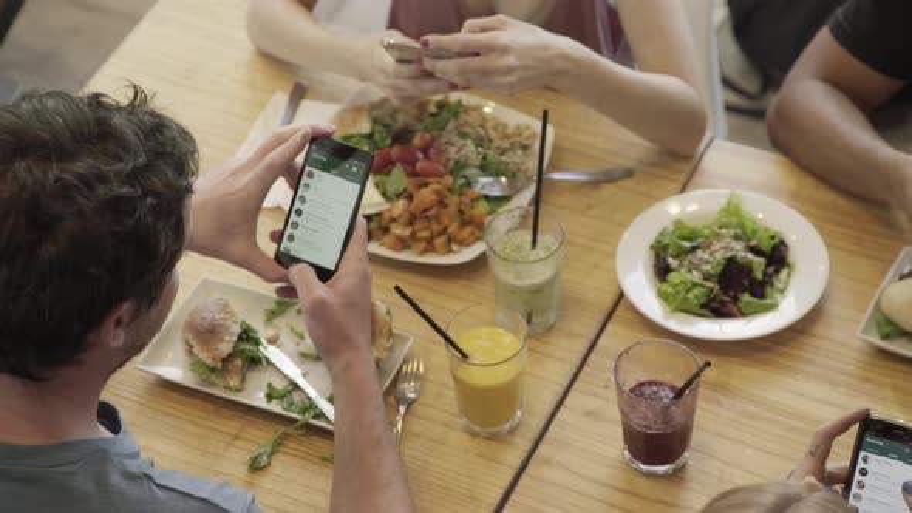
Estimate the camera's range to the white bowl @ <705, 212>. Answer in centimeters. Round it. 171 centimeters.
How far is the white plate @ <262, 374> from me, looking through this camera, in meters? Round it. 1.61 meters.
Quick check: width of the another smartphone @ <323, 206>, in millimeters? 66 millimeters.
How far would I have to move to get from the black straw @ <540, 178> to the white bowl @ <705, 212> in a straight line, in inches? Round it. 8 inches.
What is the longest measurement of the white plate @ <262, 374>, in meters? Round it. 0.25 meters.
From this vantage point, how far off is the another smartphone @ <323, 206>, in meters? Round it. 1.57 meters.
